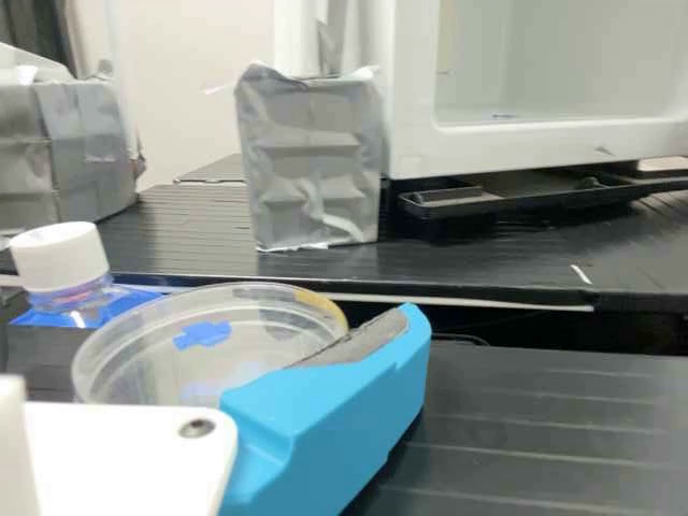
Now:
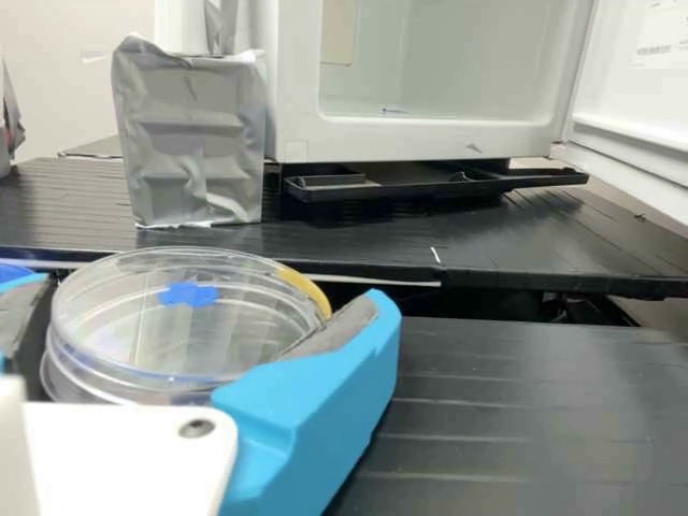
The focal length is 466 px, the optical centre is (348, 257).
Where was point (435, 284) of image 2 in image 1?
[586, 308]
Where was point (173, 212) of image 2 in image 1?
[292, 234]
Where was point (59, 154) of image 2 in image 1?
[174, 180]
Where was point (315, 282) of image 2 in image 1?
[442, 306]
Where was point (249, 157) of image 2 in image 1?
[366, 176]
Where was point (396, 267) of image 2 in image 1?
[536, 289]
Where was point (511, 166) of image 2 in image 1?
[641, 168]
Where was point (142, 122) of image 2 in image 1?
[263, 147]
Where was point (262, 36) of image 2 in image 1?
[376, 50]
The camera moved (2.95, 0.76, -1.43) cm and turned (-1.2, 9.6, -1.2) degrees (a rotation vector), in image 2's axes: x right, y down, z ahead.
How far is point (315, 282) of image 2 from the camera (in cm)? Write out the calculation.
Same point in image 1: (442, 306)
Lens distortion: small
Corrected for the turn = (442, 306) rotated by (1.2, -9.6, 1.2) degrees = (362, 296)
Disparity in x = 362 − 315 = 47 px
Pixels from centre = 362 − 348 = 14 px
Depth = (focal length × move right − pixels from centre × move ahead) ÷ disparity = (466 × 2.95 − 14 × (-1.43)) ÷ 47 = (1374.7 − (-20.02)) ÷ 47 = 1394.72 ÷ 47 = 29.7 cm
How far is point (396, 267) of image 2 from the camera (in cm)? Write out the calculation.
Same point in image 1: (536, 289)
Lens distortion: small
Corrected for the turn = (536, 289) rotated by (1.2, -9.6, 1.2) degrees = (449, 281)
Disparity in x = 449 − 396 = 53 px
Pixels from centre = 449 − 348 = 101 px
Depth = (focal length × move right − pixels from centre × move ahead) ÷ disparity = (466 × 2.95 − 101 × (-1.43)) ÷ 53 = (1374.7 − (-144.43)) ÷ 53 = 1519.13 ÷ 53 = 28.7 cm
